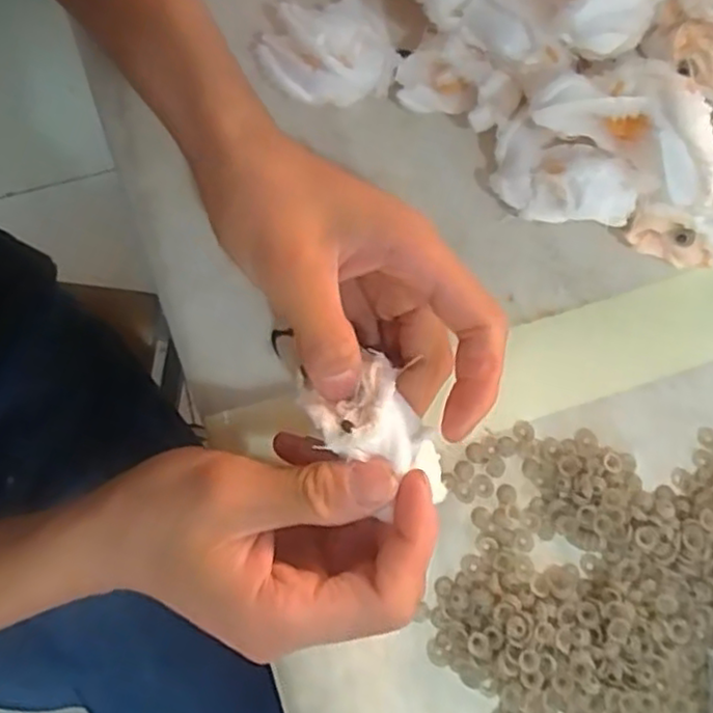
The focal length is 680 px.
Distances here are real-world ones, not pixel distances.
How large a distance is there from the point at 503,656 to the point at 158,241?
24.4 centimetres

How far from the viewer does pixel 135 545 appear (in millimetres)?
263

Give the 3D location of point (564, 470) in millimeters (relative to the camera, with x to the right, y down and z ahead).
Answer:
(95, 50, 326)

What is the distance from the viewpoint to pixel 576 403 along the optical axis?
1.091ft

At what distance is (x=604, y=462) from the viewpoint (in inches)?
12.74

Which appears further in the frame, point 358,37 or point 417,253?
point 358,37

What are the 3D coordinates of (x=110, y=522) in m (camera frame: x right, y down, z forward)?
(-0.095, 0.062, 0.272)

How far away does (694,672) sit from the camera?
323mm

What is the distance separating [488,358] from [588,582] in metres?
0.130

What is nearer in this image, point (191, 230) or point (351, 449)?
point (351, 449)

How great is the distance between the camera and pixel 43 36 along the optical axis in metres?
1.074

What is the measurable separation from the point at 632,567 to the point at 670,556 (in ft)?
0.057

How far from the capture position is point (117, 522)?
270mm

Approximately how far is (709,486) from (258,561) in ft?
0.683

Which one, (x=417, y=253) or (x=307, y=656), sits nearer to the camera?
(x=417, y=253)

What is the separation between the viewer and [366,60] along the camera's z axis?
0.314m

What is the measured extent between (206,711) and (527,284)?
0.950 ft

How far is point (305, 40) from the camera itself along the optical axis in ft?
0.989

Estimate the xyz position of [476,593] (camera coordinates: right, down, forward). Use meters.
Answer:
(0.052, 0.101, 0.319)

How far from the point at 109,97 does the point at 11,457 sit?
22.4 centimetres

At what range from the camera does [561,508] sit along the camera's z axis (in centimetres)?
32.4
